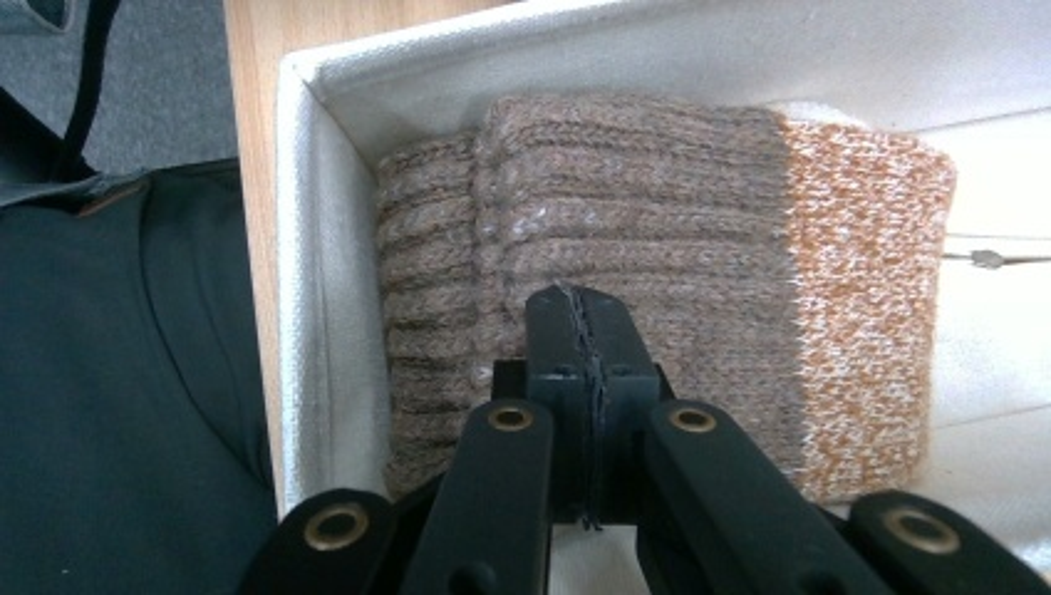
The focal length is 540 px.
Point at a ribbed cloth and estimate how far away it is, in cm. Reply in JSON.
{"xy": [754, 221], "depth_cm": 12.3}
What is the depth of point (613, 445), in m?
0.078
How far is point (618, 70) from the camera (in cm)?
12.0
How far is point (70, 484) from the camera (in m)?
0.217
